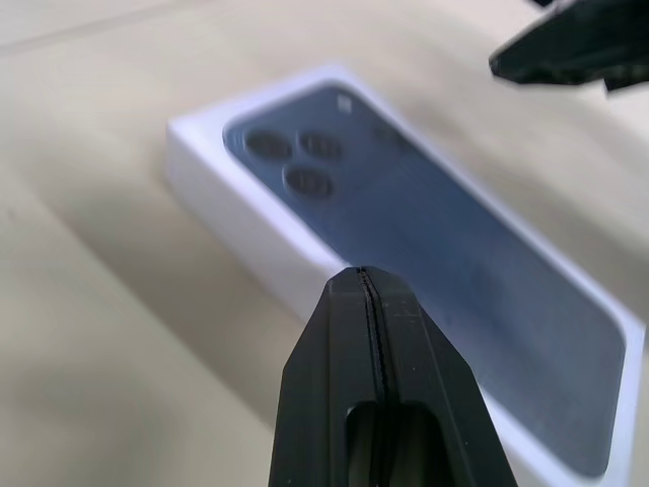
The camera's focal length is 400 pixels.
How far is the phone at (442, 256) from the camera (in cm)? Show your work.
Actual size ≈ 14.7 cm
Edge pixels: (278, 104), (614, 414)
Size in the image = √((614 − 278)² + (414 − 104)²) = 457 px
Distance = focal length × actual size / size in the image = 400 × 14.7 / 457 = 12.9 cm
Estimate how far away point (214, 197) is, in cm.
12.8
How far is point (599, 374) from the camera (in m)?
0.128
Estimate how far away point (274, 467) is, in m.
0.053
